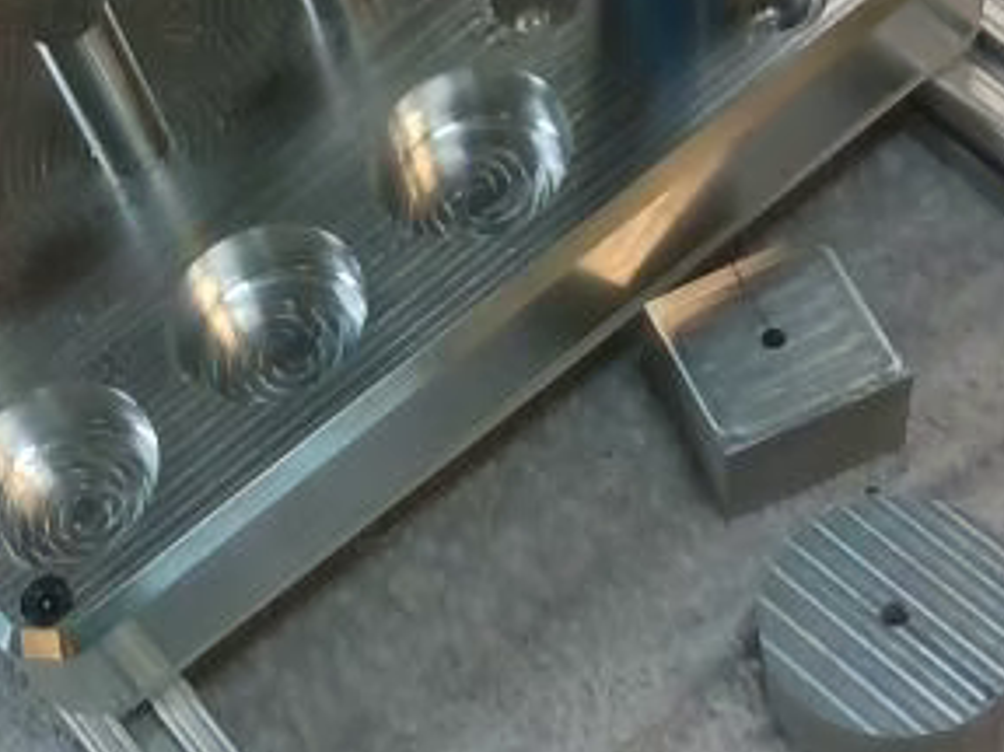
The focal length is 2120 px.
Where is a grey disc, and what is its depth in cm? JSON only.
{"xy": [897, 606], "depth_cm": 39.6}
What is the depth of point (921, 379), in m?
0.45
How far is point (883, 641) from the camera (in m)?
0.39
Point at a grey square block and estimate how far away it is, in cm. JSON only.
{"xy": [774, 362], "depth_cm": 42.2}
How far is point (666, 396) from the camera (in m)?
0.45
